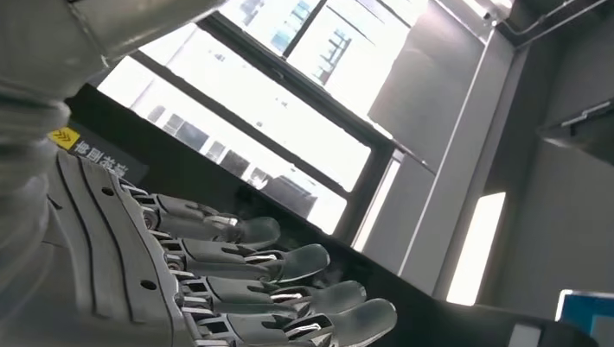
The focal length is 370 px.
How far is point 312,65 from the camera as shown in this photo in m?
2.817

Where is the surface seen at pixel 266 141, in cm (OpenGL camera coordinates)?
(-27.5, 21.5, -256.8)

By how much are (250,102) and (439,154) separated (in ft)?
4.745

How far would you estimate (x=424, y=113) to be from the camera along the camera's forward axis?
2873mm

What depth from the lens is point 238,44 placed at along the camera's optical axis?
268.6 centimetres

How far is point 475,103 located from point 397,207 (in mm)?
1168

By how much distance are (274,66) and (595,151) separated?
7.000 ft

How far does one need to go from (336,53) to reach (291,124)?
723mm

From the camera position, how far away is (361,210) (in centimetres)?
258.9

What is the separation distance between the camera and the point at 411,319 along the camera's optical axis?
0.522 metres

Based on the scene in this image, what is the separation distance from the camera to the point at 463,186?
8.969ft

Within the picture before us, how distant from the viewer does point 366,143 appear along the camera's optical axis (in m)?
2.770

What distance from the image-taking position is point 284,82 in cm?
271.9

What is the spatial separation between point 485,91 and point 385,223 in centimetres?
149.4

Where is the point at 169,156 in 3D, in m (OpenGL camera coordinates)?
(-0.168, 0.020, -0.453)

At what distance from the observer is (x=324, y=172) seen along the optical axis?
2623 millimetres

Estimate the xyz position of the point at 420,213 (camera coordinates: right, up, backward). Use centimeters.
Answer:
(79.4, -28.2, -259.4)

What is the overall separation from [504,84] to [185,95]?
2560 millimetres
